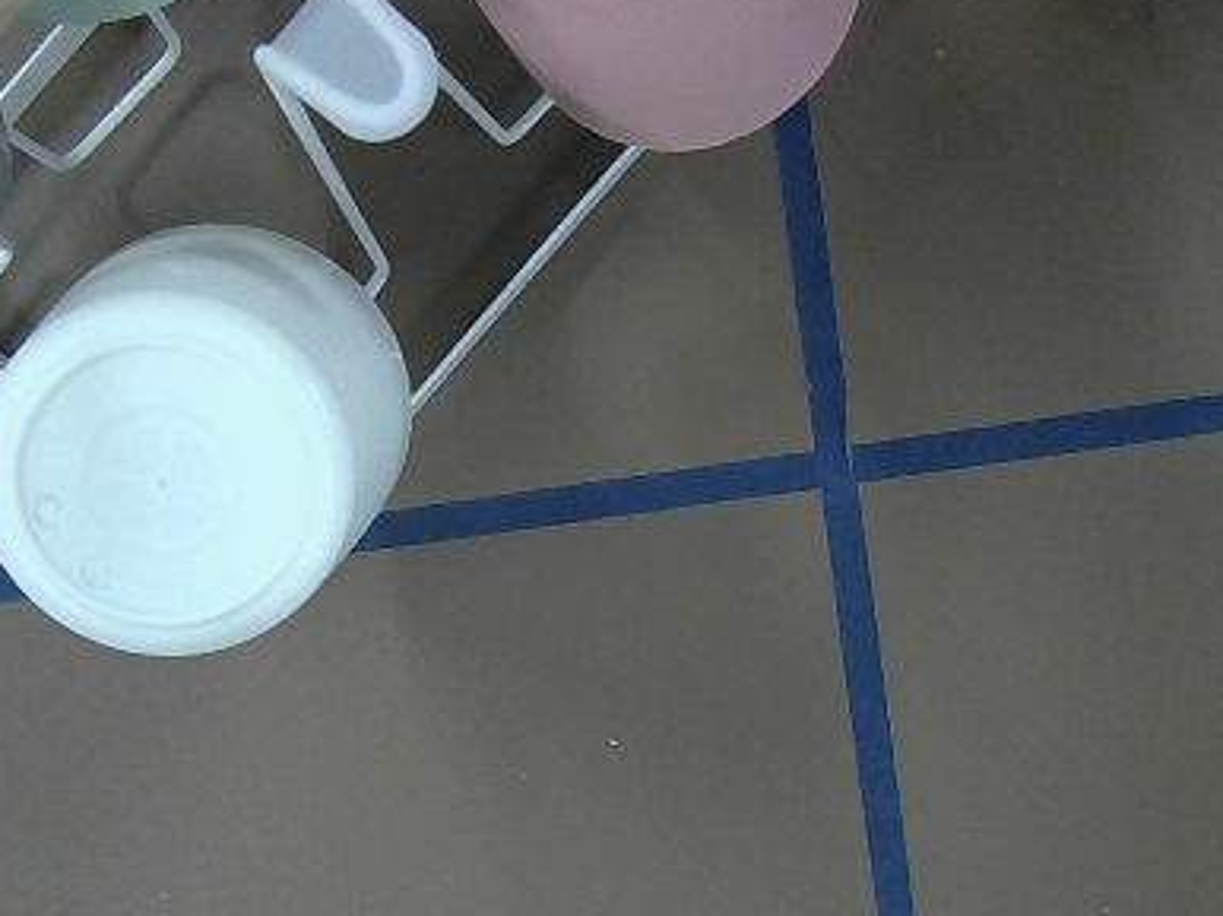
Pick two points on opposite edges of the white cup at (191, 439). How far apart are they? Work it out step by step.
Actual span ≈ 5.7 cm
Edges: (46, 318), (338, 562)
Span in pixels = √((338 − 46)² + (562 − 318)²) = 381 px
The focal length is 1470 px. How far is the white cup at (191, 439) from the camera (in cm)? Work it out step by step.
Depth = focal length × actual span / span in pixels = 1470 × 5.7 / 381 = 22.0 cm
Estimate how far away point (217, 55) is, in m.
0.379
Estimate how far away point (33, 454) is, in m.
0.223
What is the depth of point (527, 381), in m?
0.381
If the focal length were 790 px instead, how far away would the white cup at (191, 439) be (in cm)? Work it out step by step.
Depth = focal length × actual span / span in pixels = 790 × 5.7 / 381 = 11.8 cm
